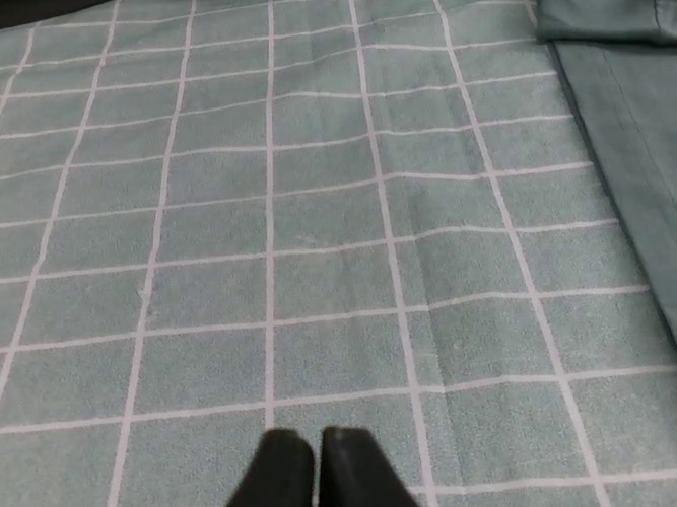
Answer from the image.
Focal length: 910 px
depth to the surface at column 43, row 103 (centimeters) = 47.8
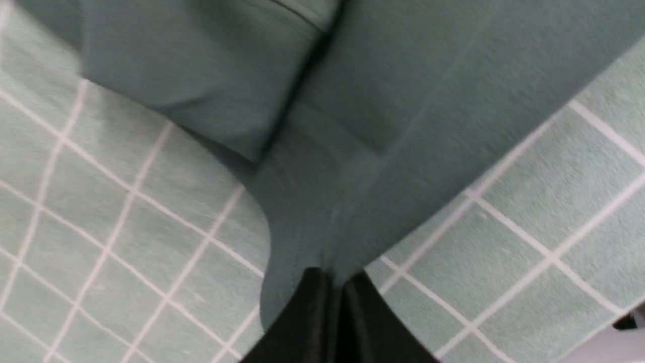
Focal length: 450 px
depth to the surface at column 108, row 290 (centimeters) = 24.3
